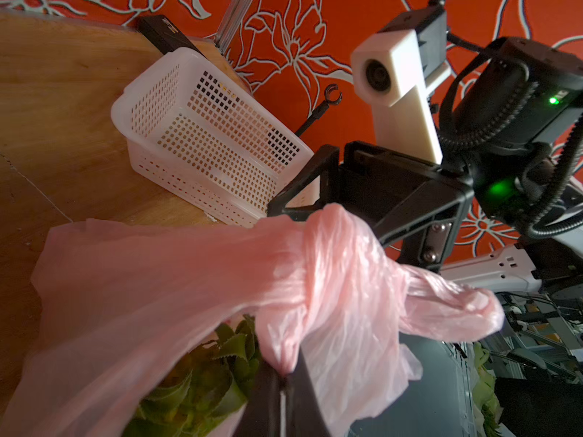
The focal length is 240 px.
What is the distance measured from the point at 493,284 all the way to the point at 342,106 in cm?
52.7

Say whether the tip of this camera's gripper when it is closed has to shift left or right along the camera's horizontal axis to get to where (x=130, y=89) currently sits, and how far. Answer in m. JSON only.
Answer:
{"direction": "left", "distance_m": 0.211}

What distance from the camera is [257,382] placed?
73 mm

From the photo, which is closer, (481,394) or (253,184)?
(253,184)

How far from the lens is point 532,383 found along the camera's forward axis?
1.264 m

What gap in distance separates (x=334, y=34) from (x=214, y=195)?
1.852 ft

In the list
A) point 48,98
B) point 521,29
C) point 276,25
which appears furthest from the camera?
point 276,25

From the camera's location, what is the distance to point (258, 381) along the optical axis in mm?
73

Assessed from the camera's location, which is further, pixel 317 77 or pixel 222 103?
pixel 317 77

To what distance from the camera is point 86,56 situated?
0.409 m

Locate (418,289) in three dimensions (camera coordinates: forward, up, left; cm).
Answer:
(11.5, -3.0, -5.8)

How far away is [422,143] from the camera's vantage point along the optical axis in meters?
0.163

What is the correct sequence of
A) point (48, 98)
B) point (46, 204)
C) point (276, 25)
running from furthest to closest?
point (276, 25)
point (48, 98)
point (46, 204)

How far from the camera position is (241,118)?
1.716 feet

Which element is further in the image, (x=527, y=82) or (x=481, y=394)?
(x=481, y=394)

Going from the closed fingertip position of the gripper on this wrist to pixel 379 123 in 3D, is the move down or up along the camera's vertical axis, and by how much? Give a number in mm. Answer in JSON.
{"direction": "up", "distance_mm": 113}

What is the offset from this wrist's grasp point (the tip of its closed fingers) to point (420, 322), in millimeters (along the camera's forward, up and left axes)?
(18, 4, -62)

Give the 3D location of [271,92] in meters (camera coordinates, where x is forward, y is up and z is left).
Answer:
(0.778, 0.381, 0.065)

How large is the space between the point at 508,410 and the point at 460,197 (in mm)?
1704

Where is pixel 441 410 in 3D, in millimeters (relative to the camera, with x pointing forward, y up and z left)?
(657, -460, -381)

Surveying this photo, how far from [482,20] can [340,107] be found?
33.1 cm

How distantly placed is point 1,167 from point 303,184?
0.364 meters

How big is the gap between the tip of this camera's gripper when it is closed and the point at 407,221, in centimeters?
9.3

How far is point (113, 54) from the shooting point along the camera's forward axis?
448 millimetres

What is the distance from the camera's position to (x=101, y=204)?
12.92 inches

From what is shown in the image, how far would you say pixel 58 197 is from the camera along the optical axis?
29.8 cm

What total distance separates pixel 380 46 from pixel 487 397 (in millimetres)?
1538
